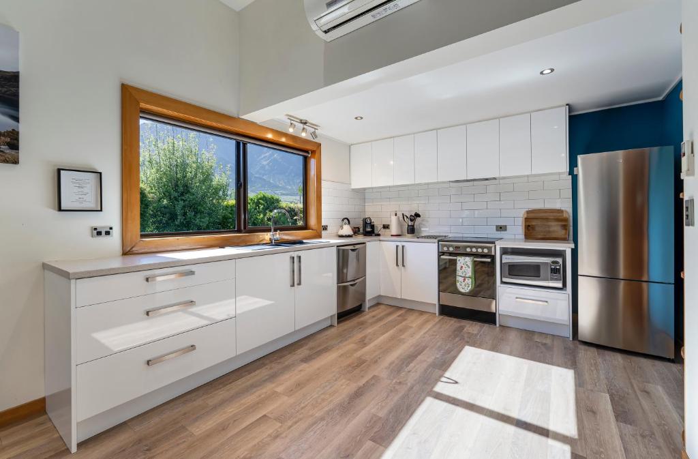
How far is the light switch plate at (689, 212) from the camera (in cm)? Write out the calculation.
Edge pixels: (688, 197), (689, 226)
Real size ≈ 12.5 cm
Apparent size = √((689 - 688)² + (226 - 197)²) = 29 px
Focal length ≈ 310 px
Distance from the camera = focal length · real size / apparent size = 310 · 12.5 / 29 = 133.6 cm
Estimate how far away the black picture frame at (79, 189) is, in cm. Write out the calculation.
Edge pixels: (56, 189), (102, 189)
Real size ≈ 27.5 cm
Apparent size = 102 - 56 = 46 px
Distance from the camera = focal length · real size / apparent size = 310 · 27.5 / 46 = 185.3 cm
